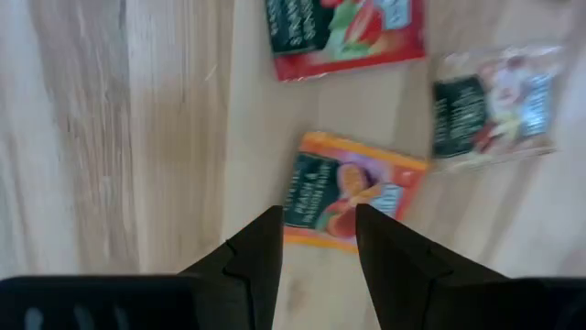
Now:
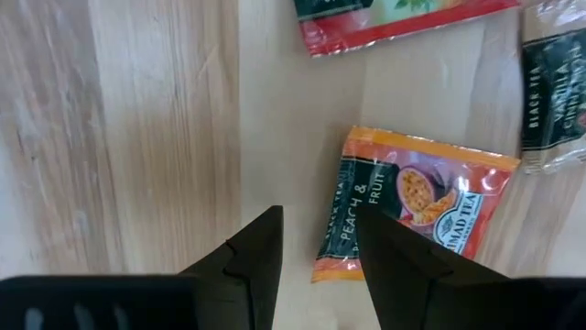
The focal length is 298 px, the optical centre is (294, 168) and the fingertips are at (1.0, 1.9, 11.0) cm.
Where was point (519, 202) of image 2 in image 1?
[431, 194]
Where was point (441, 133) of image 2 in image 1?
[374, 140]
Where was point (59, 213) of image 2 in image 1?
[90, 178]
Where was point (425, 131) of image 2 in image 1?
[361, 137]
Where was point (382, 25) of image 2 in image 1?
[332, 62]
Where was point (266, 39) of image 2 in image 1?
[251, 66]
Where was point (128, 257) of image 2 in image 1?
[137, 214]
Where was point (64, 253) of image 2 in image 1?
[90, 207]
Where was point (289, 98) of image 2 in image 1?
[264, 108]
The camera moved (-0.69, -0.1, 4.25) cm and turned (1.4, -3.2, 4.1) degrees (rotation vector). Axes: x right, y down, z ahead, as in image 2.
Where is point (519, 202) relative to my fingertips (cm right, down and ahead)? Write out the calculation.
Same point in image 1: (431, 194)
Lens distortion: small
With the camera's turn undone = (431, 194) rotated by (-1.4, 3.2, -4.1) degrees = (454, 191)
Shift in x = 454 − 519 = -65 px
Pixels from centre = 454 − 294 = 160 px
Depth = (focal length × move right − pixels from centre × move ahead) ÷ shift = (298 × (-0.69) − 160 × 4.25) ÷ (-65) = (-205.62 − 680) ÷ (-65) = -885.62 ÷ (-65) = 13.6 cm
Right of the camera = (x − centre x) × depth ÷ focal length = (519 − 294) × 13.6 ÷ 298 = 10.3 cm
Down from the camera = (y − centre y) × depth ÷ focal length = (202 − 168) × 13.6 ÷ 298 = 1.6 cm
Offset = (right, down, depth) − fingertips = (10.3, 1.6, 13.6) − (1.0, 1.9, 11.0) = (9.3, -0.3, 2.6) cm
Between the fingers? no
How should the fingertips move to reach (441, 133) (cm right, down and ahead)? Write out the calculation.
Same point in image 1: (374, 140)
Lens distortion: small
With the camera's turn undone = (374, 140) rotated by (-1.4, 3.2, -4.1) degrees = (390, 141)
Shift in x = 390 − 441 = -51 px
Pixels from centre = 390 − 294 = 96 px
Depth = (focal length × move right − pixels from centre × move ahead) ÷ shift = (298 × (-0.69) − 96 × 4.25) ÷ (-51) = (-205.62 − 408) ÷ (-51) = -613.62 ÷ (-51) = 12.0 cm
Right of the camera = (x − centre x) × depth ÷ focal length = (441 − 294) × 12.0 ÷ 298 = 5.9 cm
Down from the camera = (y − centre y) × depth ÷ focal length = (133 − 168) × 12.0 ÷ 298 = -1.4 cm
Offset = (right, down, depth) − fingertips = (5.9, -1.4, 12.0) − (1.0, 1.9, 11.0) = (4.9, -3.3, 1.0) cm
Between the fingers? no
